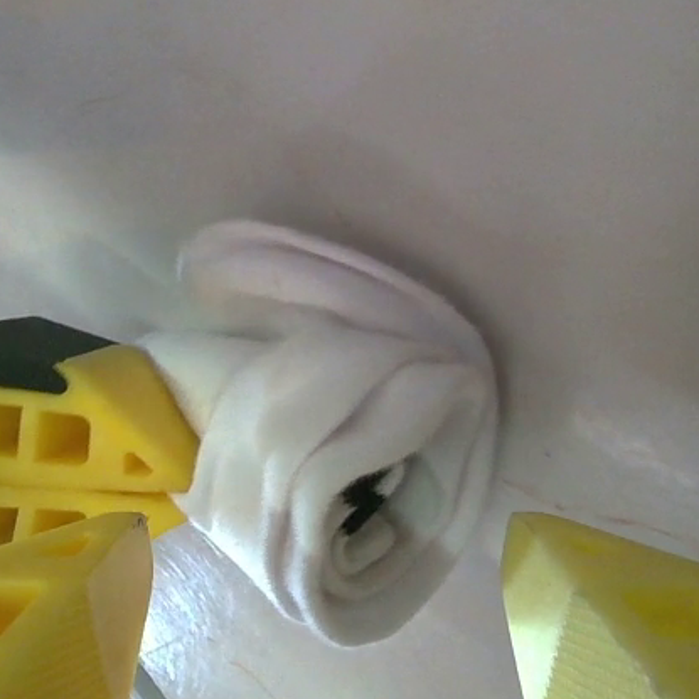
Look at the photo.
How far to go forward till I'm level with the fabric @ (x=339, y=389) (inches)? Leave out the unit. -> 1
